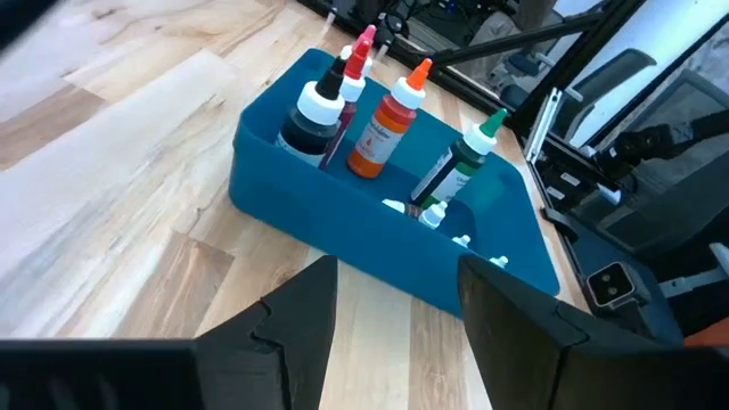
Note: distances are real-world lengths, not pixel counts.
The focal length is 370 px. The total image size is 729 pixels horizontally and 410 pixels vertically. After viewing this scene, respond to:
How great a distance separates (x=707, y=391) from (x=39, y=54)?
386mm

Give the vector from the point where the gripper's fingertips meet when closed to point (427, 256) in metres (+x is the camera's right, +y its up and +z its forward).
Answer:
(0.032, -0.015, 0.148)

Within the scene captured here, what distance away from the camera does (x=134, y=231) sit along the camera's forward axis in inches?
8.47

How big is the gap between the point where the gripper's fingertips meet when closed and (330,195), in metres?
0.135

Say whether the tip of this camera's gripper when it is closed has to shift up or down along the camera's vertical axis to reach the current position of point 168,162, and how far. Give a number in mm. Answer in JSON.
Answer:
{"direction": "up", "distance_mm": 52}

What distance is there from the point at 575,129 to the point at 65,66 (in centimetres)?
263.8

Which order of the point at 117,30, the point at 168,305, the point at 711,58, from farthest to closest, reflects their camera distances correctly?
1. the point at 711,58
2. the point at 117,30
3. the point at 168,305

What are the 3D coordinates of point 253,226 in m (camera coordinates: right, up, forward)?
(-0.080, -0.012, 0.261)

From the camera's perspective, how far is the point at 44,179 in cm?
20.9

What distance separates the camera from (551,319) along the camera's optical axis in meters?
0.066

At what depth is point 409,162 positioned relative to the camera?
41.5 centimetres

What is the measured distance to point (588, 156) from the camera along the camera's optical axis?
831 mm

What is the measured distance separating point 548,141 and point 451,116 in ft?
0.895

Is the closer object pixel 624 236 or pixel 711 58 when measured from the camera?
pixel 624 236

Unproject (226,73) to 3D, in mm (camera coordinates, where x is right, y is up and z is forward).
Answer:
(-145, 139, 378)

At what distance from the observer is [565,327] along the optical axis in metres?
0.063

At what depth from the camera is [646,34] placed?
8.430 ft

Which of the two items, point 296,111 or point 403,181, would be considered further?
point 403,181

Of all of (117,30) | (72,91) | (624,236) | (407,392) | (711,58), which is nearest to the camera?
(407,392)

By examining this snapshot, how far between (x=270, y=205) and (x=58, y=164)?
0.127m

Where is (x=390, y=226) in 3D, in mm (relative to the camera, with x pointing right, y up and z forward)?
(15, -12, 245)

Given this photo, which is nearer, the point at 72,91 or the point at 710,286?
the point at 72,91

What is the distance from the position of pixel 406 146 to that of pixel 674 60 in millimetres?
2988

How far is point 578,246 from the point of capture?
51.7 cm

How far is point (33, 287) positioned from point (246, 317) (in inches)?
6.71

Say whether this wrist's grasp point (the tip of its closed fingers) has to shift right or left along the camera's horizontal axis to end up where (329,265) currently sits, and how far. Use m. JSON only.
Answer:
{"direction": "left", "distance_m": 0.020}

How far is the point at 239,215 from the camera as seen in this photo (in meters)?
0.261
